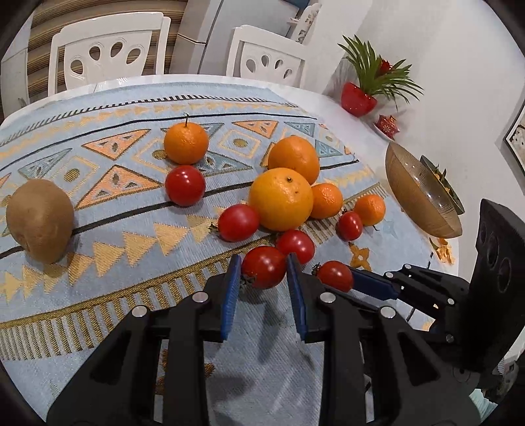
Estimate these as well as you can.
Which one is more in the foreground, the red tomato seen at <184, 183> or the round tomato seen at <263, 266>? the round tomato
How do the patterned cloth seen at <135, 249> and the red plant pot seen at <356, 101> compare, which is closer to the camera? the patterned cloth
How wide is the round tomato seen at <263, 266>, for grasping purposes? 2.6cm
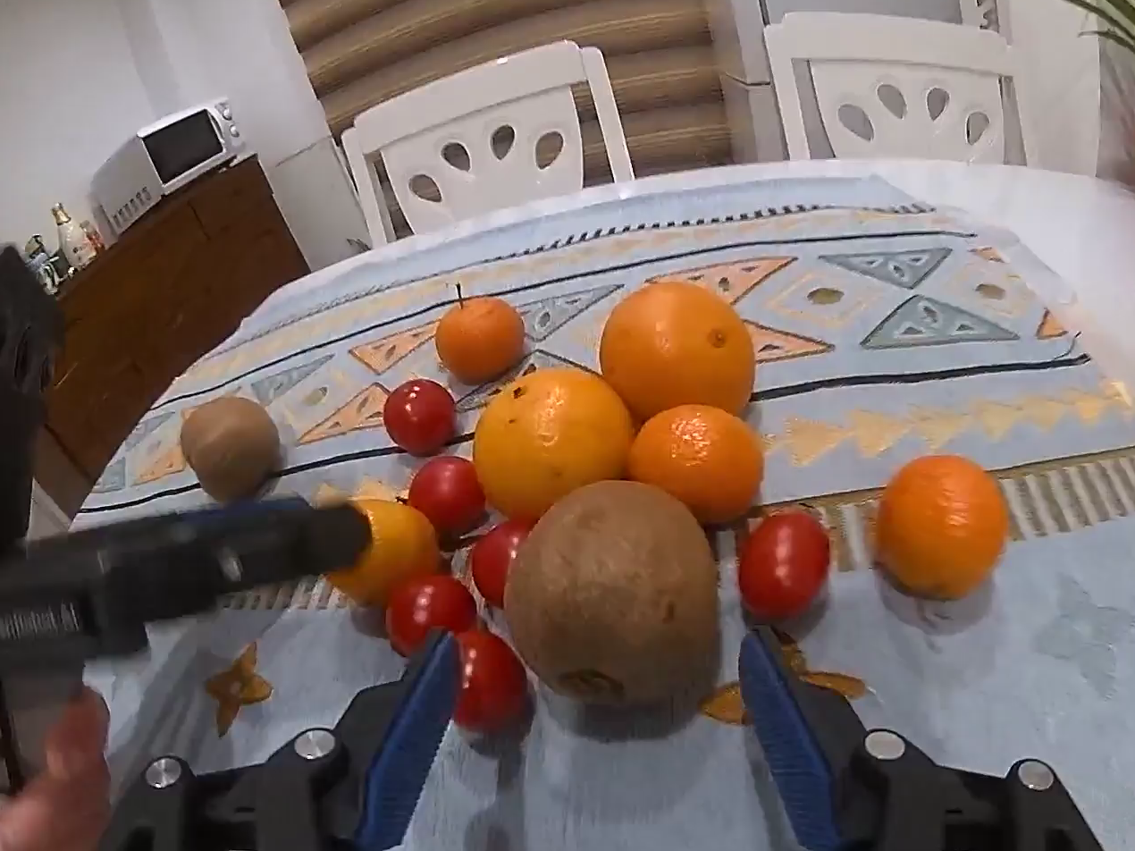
Which one is more in the foreground, the mandarin seen at <674, 342> or the brown kiwi seen at <614, 617>? the brown kiwi
How wide is the brown kiwi seen at <614, 617>, for grasping purposes? 4.9cm
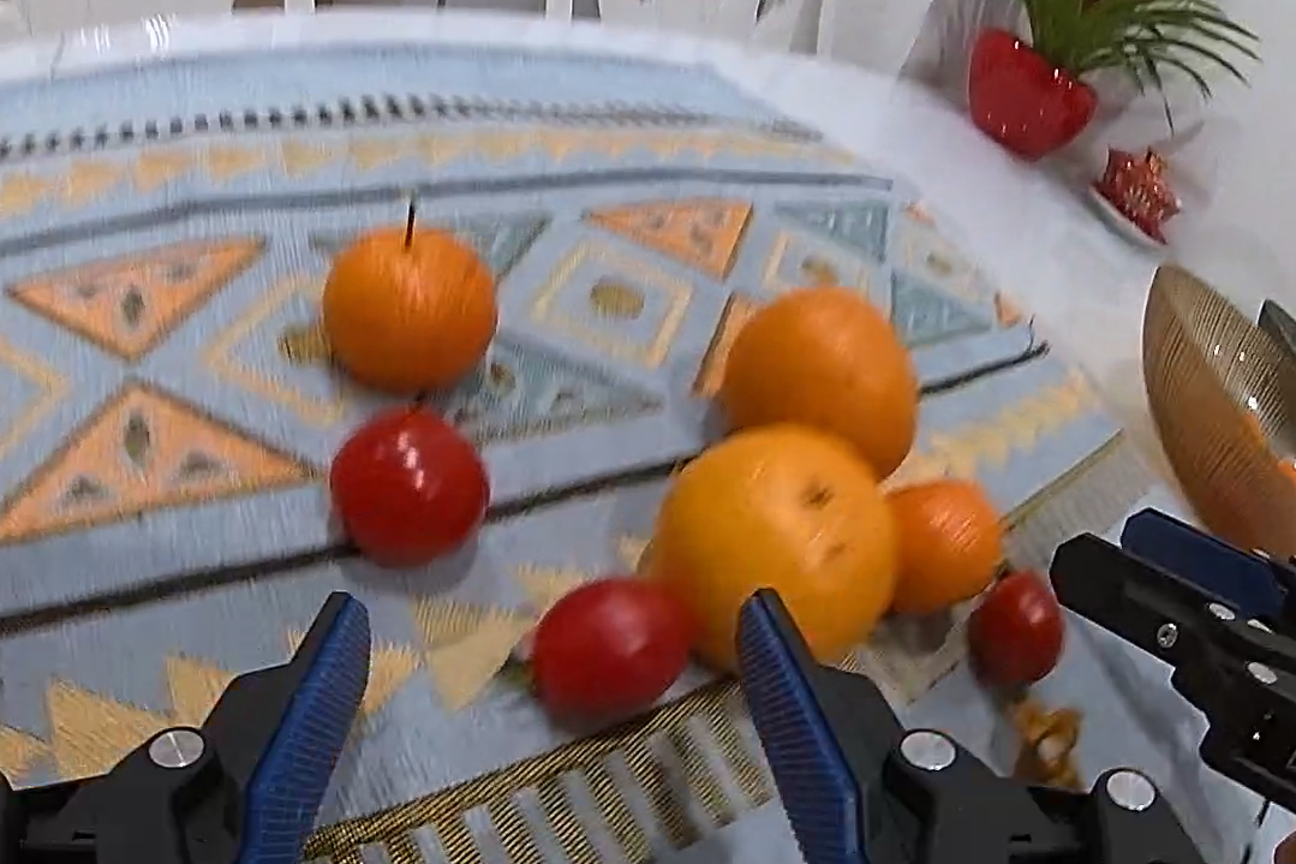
How wide is the red tomato seen at <404, 478>, for grasping purposes? 3.1cm
